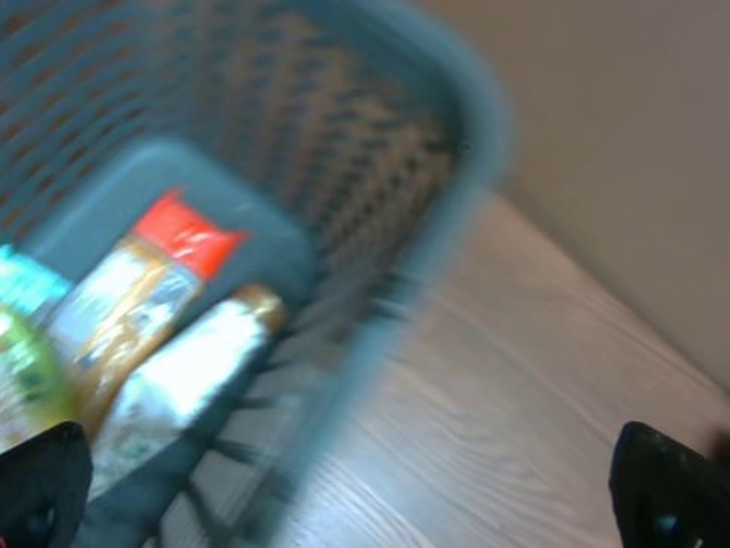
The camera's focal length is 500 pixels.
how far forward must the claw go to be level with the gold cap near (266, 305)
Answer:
30.2 cm forward.
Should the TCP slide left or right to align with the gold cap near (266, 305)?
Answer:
Left, judging by the image.
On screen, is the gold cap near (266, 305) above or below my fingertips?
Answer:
The gold cap near (266, 305) appears above the fingertips in the 2D image.
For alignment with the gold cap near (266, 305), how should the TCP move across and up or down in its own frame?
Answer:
It's 6.4 cm left and 13.9 cm down in the gripper's frame.
